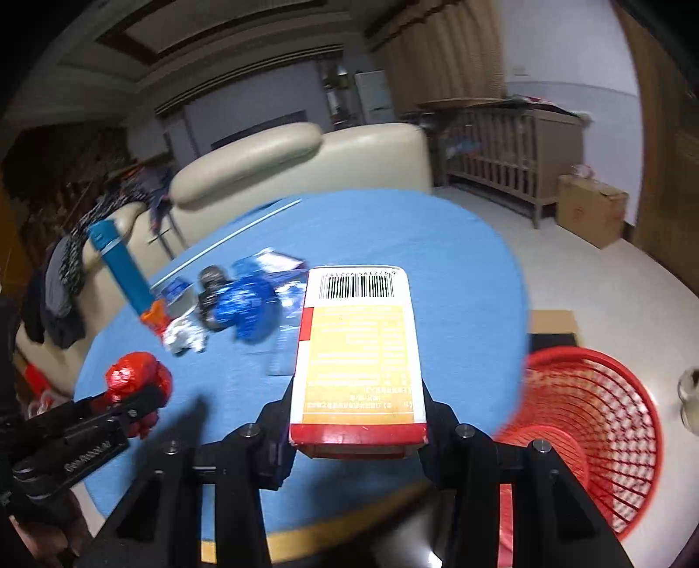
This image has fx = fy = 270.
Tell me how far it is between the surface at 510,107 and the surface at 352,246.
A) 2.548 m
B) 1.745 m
B
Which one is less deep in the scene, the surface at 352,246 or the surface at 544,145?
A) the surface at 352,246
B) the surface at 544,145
A
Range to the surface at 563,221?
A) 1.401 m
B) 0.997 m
A
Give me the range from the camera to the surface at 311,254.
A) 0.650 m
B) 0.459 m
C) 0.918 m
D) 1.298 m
B
